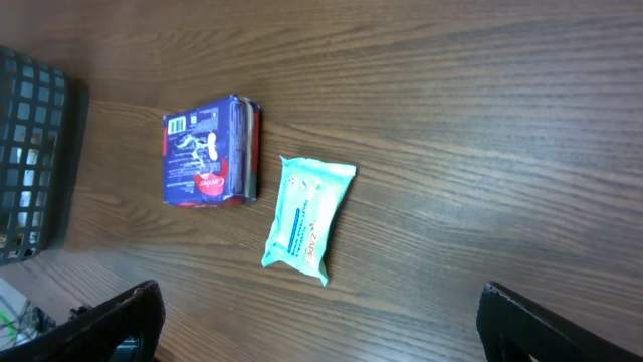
<question>If tape were laid horizontally from the left edge of the picture, which would it reach only using more tape, the barcode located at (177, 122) or the pale green plastic pouch?
(A) the pale green plastic pouch (B) the barcode</question>
<answer>(A)</answer>
<question>Trimming the image upward from its lower edge, which of the barcode or the pale green plastic pouch is the last to be trimmed off?
(A) the pale green plastic pouch (B) the barcode</question>
<answer>(B)</answer>
<question>Quick one, camera's view: which side of the barcode is farther from the gripper, left or right?
(A) left (B) right</question>
<answer>(A)</answer>
<question>Would you be wrong to say the purple Carefree pack is in neither the centre nor the right of the picture?
(A) no (B) yes</question>
<answer>(A)</answer>
<question>If this photo were mirrored left-to-right, would the pale green plastic pouch appear on the left or right of the purple Carefree pack?
(A) right (B) left</question>
<answer>(B)</answer>
